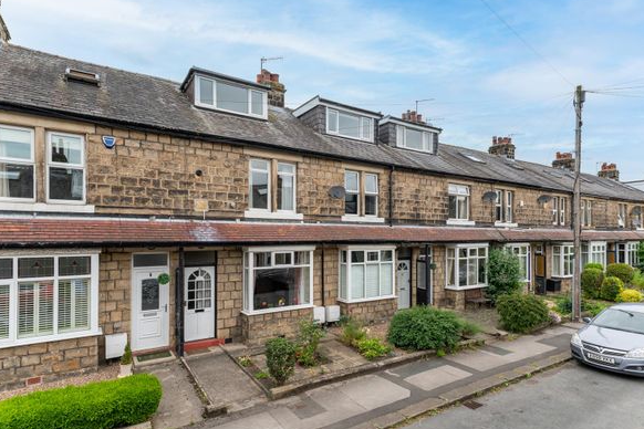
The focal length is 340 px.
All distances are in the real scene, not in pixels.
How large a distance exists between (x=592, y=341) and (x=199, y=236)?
10556mm

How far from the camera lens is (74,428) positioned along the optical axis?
5.05m

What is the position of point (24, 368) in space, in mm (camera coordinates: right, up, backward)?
(-6295, -3267, -7024)

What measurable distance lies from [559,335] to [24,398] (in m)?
14.3

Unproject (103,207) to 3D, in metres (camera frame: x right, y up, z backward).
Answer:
(-5.47, 0.18, -8.43)

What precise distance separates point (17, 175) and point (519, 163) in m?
28.2

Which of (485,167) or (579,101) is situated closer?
(579,101)

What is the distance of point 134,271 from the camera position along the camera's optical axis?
871cm

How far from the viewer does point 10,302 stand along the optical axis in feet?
23.0

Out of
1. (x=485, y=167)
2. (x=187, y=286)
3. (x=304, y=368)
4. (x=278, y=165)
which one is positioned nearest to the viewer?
(x=304, y=368)

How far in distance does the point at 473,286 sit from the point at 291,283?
29.5ft

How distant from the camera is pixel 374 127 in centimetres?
1589

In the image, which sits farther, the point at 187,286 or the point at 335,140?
the point at 335,140

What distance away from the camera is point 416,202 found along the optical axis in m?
14.7

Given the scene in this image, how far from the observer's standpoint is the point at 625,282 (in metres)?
19.4

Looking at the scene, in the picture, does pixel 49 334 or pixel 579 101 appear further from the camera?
pixel 579 101

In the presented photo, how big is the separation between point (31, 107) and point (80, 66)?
14.8 ft

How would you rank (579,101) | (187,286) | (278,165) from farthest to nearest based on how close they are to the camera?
(579,101), (278,165), (187,286)

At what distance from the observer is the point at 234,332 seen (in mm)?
10015

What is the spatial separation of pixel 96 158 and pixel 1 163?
1.81m

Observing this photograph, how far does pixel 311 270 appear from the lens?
1107 cm

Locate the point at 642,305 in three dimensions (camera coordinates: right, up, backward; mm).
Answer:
(9366, -2676, -10096)

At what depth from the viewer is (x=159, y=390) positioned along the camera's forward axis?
579 cm
